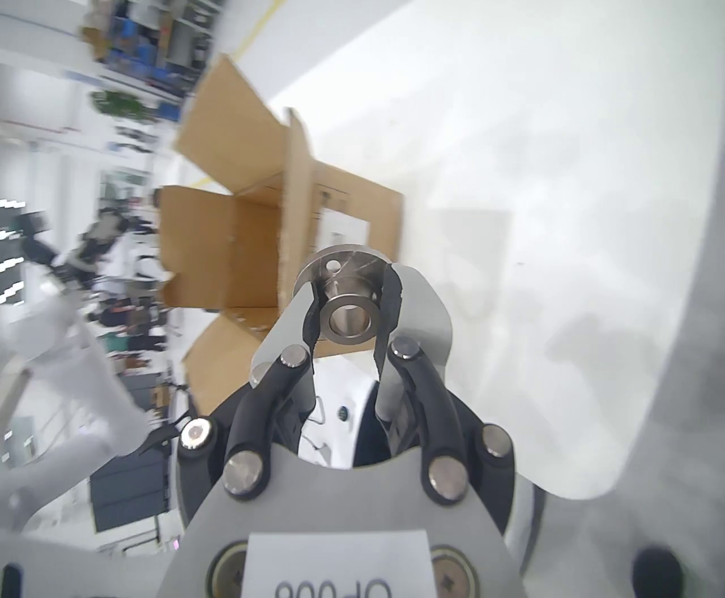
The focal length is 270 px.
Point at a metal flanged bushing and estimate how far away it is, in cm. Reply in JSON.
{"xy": [346, 274], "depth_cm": 12.7}
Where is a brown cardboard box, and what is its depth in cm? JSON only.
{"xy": [235, 254], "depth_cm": 54.8}
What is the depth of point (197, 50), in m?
4.19
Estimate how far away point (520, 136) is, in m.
0.28
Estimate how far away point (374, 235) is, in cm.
37.1
